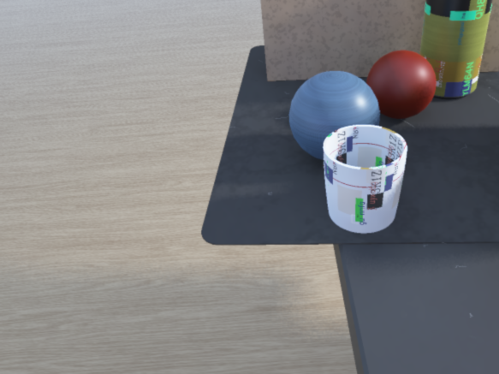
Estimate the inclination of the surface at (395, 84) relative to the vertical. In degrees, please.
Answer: 26 degrees
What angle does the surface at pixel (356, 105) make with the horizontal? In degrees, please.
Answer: 52 degrees
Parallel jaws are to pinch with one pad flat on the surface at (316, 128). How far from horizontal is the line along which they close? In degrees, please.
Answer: 13 degrees
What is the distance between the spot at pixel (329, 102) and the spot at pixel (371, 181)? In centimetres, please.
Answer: 8cm
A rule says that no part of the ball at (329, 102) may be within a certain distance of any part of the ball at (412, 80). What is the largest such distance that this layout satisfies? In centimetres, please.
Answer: 2cm
